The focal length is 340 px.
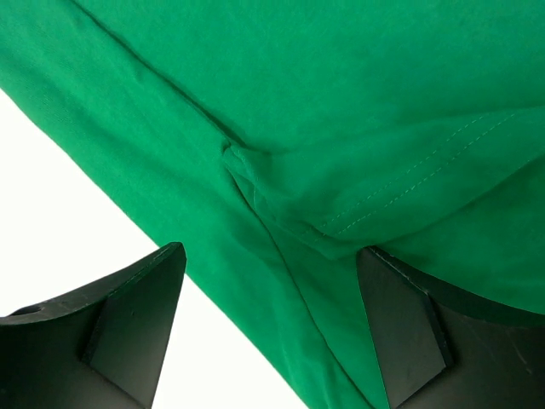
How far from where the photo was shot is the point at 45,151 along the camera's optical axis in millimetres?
226

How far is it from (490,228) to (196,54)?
0.475 ft

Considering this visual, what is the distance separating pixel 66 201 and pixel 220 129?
0.466ft

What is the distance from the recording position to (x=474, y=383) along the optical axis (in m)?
0.063

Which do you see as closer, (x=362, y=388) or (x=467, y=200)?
(x=467, y=200)

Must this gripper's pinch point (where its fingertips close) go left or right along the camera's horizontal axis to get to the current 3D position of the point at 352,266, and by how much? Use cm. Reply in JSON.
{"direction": "right", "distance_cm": 3.8}

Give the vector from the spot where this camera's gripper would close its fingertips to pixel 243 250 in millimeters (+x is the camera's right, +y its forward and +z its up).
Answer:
(-14, 28, -4)

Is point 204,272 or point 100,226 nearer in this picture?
point 204,272

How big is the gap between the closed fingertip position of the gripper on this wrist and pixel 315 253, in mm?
24

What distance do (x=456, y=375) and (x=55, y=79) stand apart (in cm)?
23.5

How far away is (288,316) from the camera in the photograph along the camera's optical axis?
0.178 meters

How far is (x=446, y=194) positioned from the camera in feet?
0.407

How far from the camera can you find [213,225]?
0.591 ft

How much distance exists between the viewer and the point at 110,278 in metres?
0.101

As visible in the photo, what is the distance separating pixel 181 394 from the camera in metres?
0.244

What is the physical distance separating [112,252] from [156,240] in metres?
0.048

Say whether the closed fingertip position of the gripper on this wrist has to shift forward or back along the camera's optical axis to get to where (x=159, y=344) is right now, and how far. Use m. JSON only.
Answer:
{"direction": "back", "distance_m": 0.033}

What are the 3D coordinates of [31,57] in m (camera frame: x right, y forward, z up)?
(-0.143, 0.199, 0.088)

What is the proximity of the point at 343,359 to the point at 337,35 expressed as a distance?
5.89 inches

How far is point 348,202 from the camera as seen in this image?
14.6cm

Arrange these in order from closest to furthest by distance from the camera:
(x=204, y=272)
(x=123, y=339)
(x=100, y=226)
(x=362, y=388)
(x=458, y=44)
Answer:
(x=123, y=339)
(x=458, y=44)
(x=362, y=388)
(x=204, y=272)
(x=100, y=226)

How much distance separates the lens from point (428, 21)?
0.115m

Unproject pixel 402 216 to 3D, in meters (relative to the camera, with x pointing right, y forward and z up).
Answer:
(0.053, 0.133, -0.005)

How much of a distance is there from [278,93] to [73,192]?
0.164 metres

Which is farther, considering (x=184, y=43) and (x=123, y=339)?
(x=184, y=43)

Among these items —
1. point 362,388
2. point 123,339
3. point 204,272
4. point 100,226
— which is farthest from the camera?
point 100,226

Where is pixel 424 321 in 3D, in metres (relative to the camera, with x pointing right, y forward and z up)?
(0.038, 0.082, -0.029)
